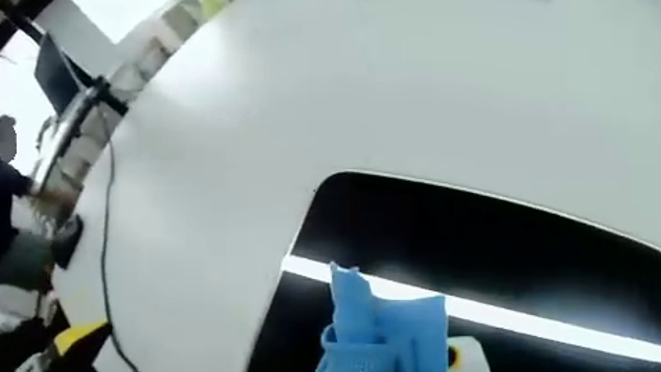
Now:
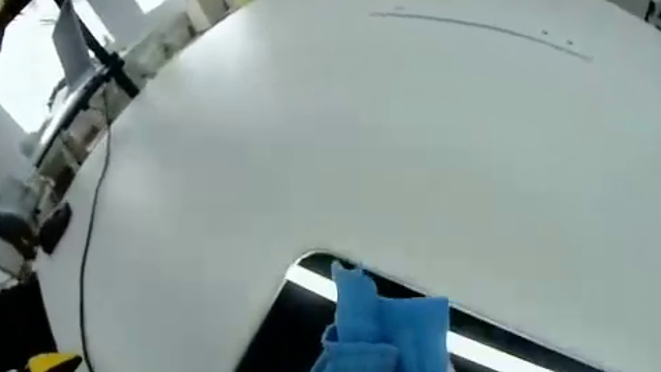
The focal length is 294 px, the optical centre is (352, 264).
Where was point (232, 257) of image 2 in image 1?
[252, 214]
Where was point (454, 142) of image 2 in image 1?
[434, 84]
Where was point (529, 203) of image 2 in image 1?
[510, 119]
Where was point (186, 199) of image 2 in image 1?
[198, 181]
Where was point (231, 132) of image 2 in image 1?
[230, 118]
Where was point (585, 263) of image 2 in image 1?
[572, 159]
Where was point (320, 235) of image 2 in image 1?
[331, 175]
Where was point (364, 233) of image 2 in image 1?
[371, 166]
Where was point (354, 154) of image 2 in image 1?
[349, 109]
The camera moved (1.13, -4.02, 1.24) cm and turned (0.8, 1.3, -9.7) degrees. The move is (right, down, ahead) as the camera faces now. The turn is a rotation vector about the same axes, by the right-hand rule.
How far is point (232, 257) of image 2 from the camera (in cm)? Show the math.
In image 1: (252, 214)
Lens distortion: too large to triangulate
Estimated depth: about 18.5 cm
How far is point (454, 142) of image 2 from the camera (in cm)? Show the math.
In image 1: (434, 84)
Lens distortion: too large to triangulate
Estimated depth: about 18.1 cm
